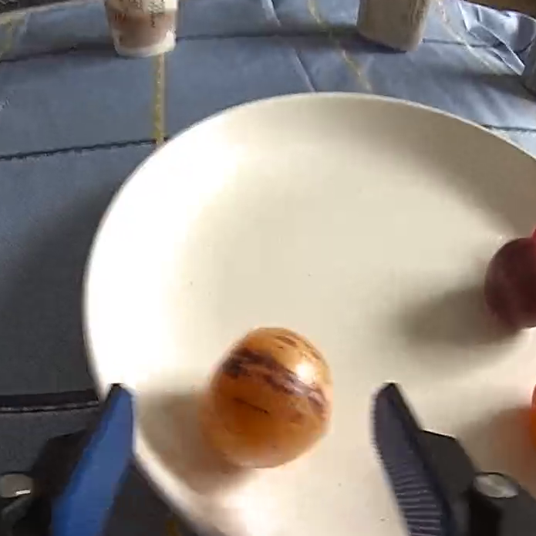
1. Which vertical rule-of-thirds line is the dark brown fruit near (527, 277) farther from: right or left?
left
2. Split the photo with one vertical cut so the tan round fruit near (265, 409) and the dark brown fruit near (527, 277) land in different parts: is the tan round fruit near (265, 409) in the left or right part?
left
